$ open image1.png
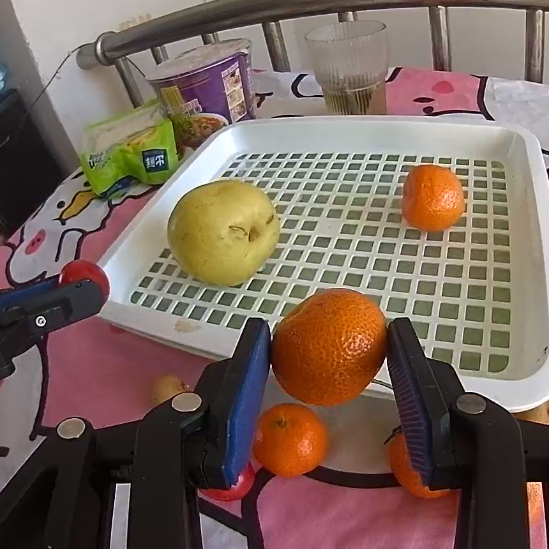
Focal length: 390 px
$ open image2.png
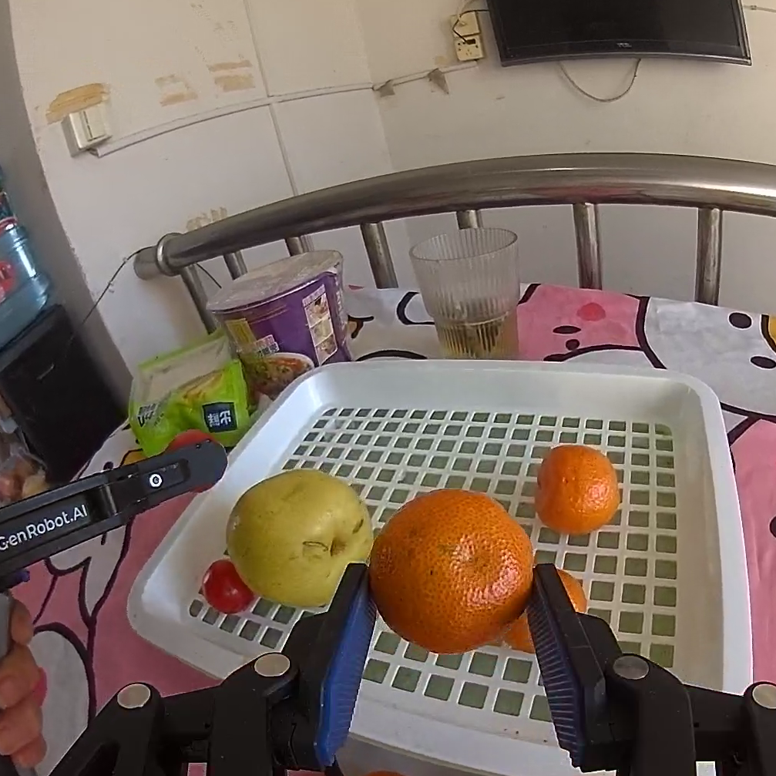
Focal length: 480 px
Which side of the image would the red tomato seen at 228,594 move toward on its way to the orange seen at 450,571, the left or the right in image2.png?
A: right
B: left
A
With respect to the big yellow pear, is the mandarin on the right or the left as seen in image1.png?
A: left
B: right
B
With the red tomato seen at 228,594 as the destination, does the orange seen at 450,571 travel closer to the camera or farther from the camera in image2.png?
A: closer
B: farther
B
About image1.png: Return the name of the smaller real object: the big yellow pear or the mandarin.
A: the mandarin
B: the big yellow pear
A
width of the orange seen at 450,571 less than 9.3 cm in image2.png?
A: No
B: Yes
B
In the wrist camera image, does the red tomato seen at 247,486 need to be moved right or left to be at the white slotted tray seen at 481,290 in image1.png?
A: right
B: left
A
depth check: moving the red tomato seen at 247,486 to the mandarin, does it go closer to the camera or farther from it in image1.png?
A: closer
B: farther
A
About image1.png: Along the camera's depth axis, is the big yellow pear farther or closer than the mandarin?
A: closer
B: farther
B
